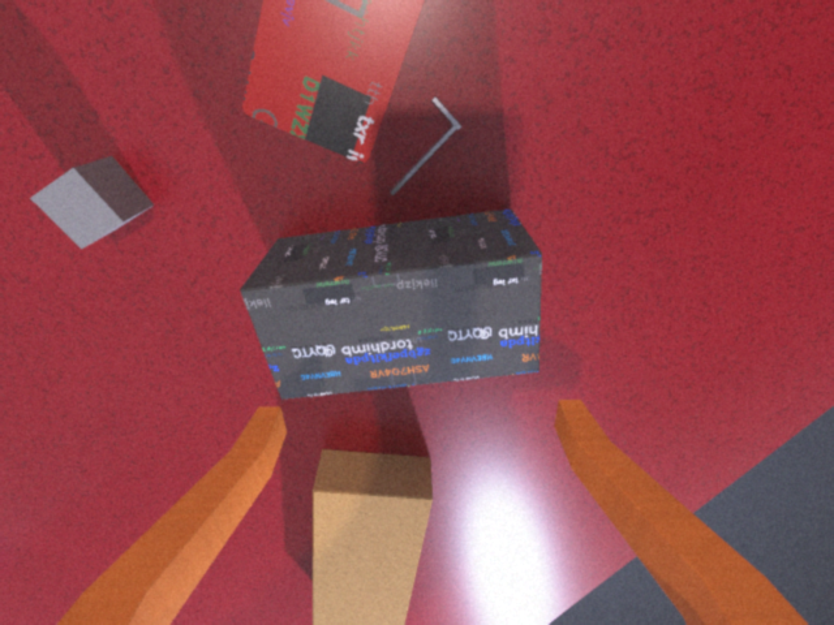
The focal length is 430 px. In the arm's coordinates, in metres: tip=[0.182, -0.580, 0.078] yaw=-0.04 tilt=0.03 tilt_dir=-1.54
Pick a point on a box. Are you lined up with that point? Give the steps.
Box: at (399, 305)
Spot straight below the gripper: (417, 325)
Offset right in the picture ~ -0.007 m
Offset up in the picture ~ 0.010 m
Picture right, in the arm's axes = (cos(yaw), sin(yaw)) = (cos(-0.04), sin(-0.04)) = (0.999, -0.040)
Picture up, in the arm's axes = (-sin(yaw), cos(yaw)) = (0.040, 0.999)
Move = offset right * picture right + offset up * picture up = -0.007 * (0.999, -0.040) + 0.010 * (0.040, 0.999) = (-0.007, 0.010) m
Goal = tip + move = (0.182, -0.580) + (-0.007, 0.010) = (0.175, -0.570) m
Distance to move = sqrt((-0.007)**2 + 0.010**2) = 0.012 m
Lined up (within 0.02 m)? 0.012 < 0.02, so yes
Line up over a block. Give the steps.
Block: at (93, 201)
Spot straight below the gripper: (417, 325)
Offset right in the picture ~ -0.127 m
Offset up in the picture ~ 0.044 m
Picture right, in the arm's axes = (cos(yaw), sin(yaw)) = (cos(-0.04), sin(-0.04)) = (0.999, -0.040)
Picture up, in the arm's axes = (-sin(yaw), cos(yaw)) = (0.040, 0.999)
Move = offset right * picture right + offset up * picture up = -0.127 * (0.999, -0.040) + 0.044 * (0.040, 0.999) = (-0.125, 0.049) m
Goal = tip + move = (0.182, -0.580) + (-0.125, 0.049) = (0.057, -0.531) m
Distance to move = sqrt((-0.125)**2 + 0.049**2) = 0.134 m
Already lined up (within 0.02 m)? 0.134 >= 0.02, so no
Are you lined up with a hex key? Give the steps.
Hex key: at (433, 147)
Spot straight below the gripper: (417, 325)
Offset right in the picture ~ 0.009 m
Offset up in the picture ~ 0.056 m
Picture right, in the arm's axes = (cos(yaw), sin(yaw)) = (cos(-0.04), sin(-0.04)) = (0.999, -0.040)
Picture up, in the arm's axes = (-sin(yaw), cos(yaw)) = (0.040, 0.999)
Move = offset right * picture right + offset up * picture up = 0.009 * (0.999, -0.040) + 0.056 * (0.040, 0.999) = (0.011, 0.056) m
Goal = tip + move = (0.182, -0.580) + (0.011, 0.056) = (0.193, -0.524) m
Distance to move = sqrt(0.011**2 + 0.056**2) = 0.057 m
Lined up (within 0.02 m)? 0.057 >= 0.02, so no
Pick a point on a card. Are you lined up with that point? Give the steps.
Card: at (329, 68)
Spot straight below the gripper: (417, 325)
Offset right in the picture ~ -0.032 m
Offset up in the picture ~ 0.087 m
Picture right, in the arm's axes = (cos(yaw), sin(yaw)) = (cos(-0.04), sin(-0.04)) = (0.999, -0.040)
Picture up, in the arm's axes = (-sin(yaw), cos(yaw)) = (0.040, 0.999)
Move = offset right * picture right + offset up * picture up = -0.032 * (0.999, -0.040) + 0.087 * (0.040, 0.999) = (-0.028, 0.088) m
Goal = tip + move = (0.182, -0.580) + (-0.028, 0.088) = (0.154, -0.492) m
Distance to move = sqrt((-0.028)**2 + 0.088**2) = 0.092 m
Lined up (within 0.02 m)? 0.092 >= 0.02, so no
